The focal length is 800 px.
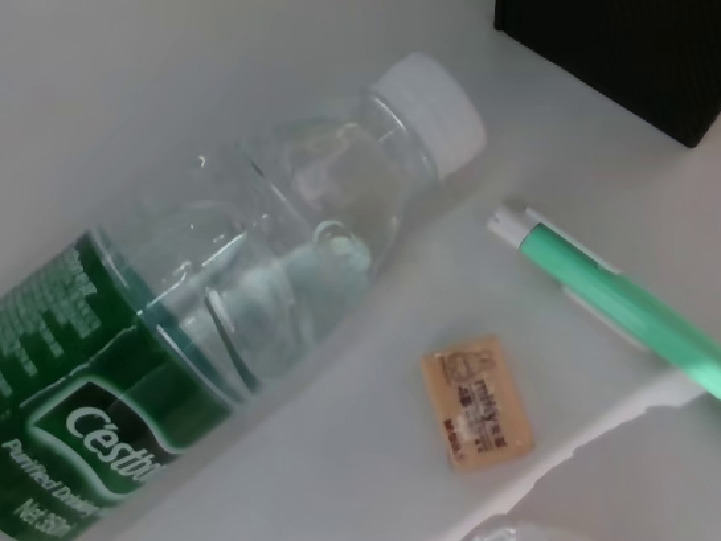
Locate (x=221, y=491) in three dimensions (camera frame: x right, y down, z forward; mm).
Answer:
(-39, 63, 227)

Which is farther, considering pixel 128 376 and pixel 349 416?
pixel 349 416

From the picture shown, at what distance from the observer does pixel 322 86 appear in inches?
10.16

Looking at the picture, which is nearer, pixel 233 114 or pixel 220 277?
pixel 220 277

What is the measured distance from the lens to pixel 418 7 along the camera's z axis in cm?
26.2

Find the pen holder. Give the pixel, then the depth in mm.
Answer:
(629, 25), 211 mm

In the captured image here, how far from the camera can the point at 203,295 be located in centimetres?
19.2

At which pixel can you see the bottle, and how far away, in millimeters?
[217, 328], 194 millimeters

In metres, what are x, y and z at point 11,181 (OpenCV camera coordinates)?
(-0.114, -0.029, 0.261)

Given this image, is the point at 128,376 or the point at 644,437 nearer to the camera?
the point at 128,376

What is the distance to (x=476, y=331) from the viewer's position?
23.2cm

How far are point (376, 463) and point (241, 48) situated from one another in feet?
0.463

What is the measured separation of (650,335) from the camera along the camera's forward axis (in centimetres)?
21.6

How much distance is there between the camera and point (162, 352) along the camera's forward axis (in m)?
0.186

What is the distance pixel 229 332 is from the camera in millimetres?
196

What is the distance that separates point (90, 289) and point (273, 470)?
0.251 feet

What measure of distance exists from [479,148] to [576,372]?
0.068 metres

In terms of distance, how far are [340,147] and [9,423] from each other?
0.342ft

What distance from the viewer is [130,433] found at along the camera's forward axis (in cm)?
18.8
